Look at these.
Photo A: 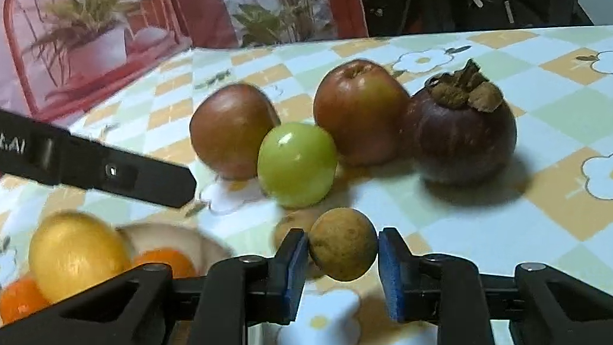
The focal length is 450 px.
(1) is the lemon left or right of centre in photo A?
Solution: Left.
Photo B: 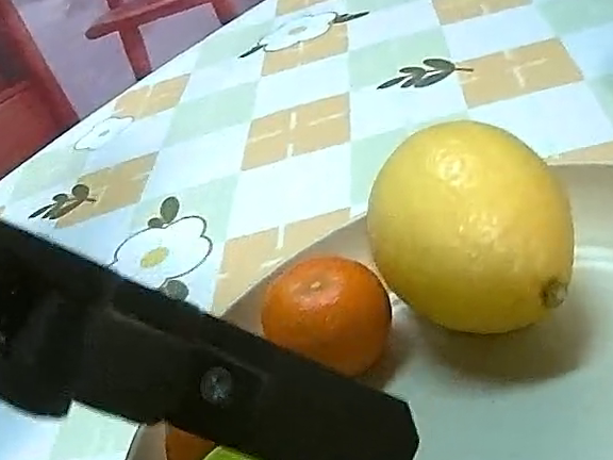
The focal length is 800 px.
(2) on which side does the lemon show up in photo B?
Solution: Right.
